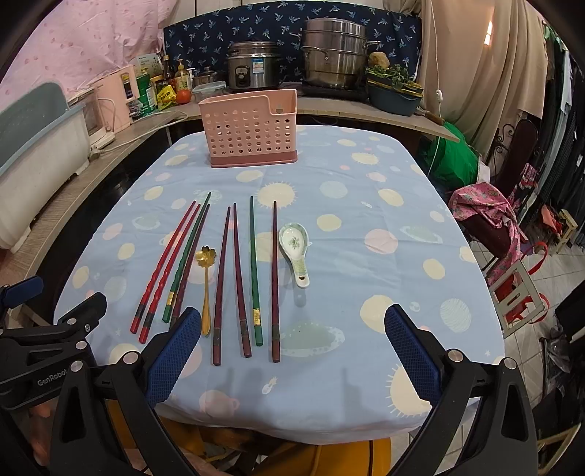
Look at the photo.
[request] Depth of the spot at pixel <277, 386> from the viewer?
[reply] 18.1cm
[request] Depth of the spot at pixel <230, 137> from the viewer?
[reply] 39.2cm
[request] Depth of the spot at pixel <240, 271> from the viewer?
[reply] 26.6cm
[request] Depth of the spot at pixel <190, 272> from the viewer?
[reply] 26.6cm
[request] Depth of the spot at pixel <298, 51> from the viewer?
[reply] 88.4cm
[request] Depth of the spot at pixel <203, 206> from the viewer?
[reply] 35.0cm
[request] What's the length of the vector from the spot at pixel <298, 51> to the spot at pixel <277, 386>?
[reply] 136.9cm
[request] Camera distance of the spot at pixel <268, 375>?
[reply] 18.8cm
